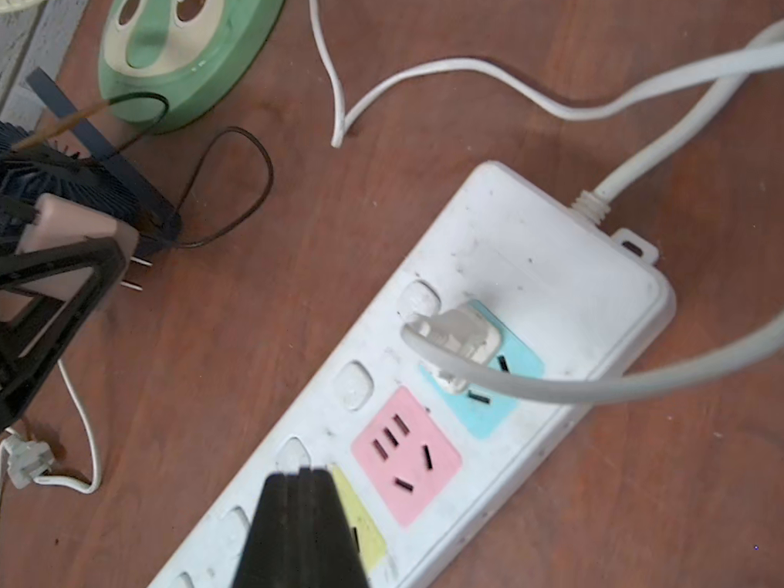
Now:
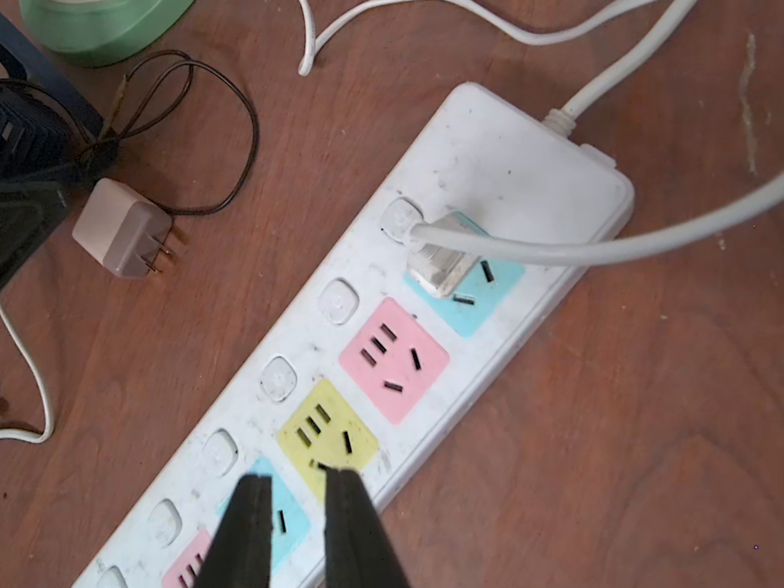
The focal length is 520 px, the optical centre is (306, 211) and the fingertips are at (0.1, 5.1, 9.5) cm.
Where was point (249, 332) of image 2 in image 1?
[277, 405]
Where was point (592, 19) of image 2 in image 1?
[625, 97]
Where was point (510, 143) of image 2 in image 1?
[532, 229]
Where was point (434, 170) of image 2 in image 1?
[452, 253]
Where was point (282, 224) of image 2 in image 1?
[312, 295]
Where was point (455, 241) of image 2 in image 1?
[469, 335]
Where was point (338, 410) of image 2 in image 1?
[348, 503]
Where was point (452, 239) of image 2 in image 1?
[466, 332]
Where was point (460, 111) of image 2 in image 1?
[480, 192]
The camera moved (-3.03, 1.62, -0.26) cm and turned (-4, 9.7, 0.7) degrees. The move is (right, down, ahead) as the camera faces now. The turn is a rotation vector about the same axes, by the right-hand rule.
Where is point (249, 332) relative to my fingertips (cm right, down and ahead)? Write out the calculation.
Match in image 1: (277, 405)
Lens distortion: small
Without the rotation = (277, 405) rotated by (4, -9.7, -0.7) degrees = (191, 369)
Disparity in x = 191 - 249 = -58 px
Pixels from centre = 191 - 306 = -115 px
Depth = (focal length * move right - pixels from centre * move ahead) / disparity = (520 * (-3.03) - (-115) * (-0.26)) / (-58) = (-1575.6 - 29.9) / (-58) = -1605.5 / (-58) = 27.7 cm
Right of the camera ~ -3.1 cm
Down from the camera ~ 6.0 cm
From the fingertips = (right, down, depth) - fingertips = (-3.1, 6.0, 27.7) - (0.1, 5.1, 9.5) = (-3.2, 0.9, 18.2) cm
Between the fingers? no
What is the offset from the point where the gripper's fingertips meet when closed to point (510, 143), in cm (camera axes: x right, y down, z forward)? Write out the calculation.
Match in image 1: (532, 229)
Lens distortion: small
Without the rotation = (532, 229) rotated by (4, -9.7, -0.7) degrees = (434, 191)
Disparity in x = 434 - 510 = -76 px
Pixels from centre = 434 - 306 = 128 px
Depth = (focal length * move right - pixels from centre * move ahead) / disparity = (520 * (-3.03) - 128 * (-0.26)) / (-76) = (-1575.6 - (-33.28)) / (-76) = -1542.32 / (-76) = 20.3 cm
Right of the camera ~ 8.0 cm
Down from the camera ~ -2.5 cm
From the fingertips = (right, down, depth) - fingertips = (8.0, -2.5, 20.3) - (0.1, 5.1, 9.5) = (7.9, -7.6, 10.8) cm
Between the fingers? no
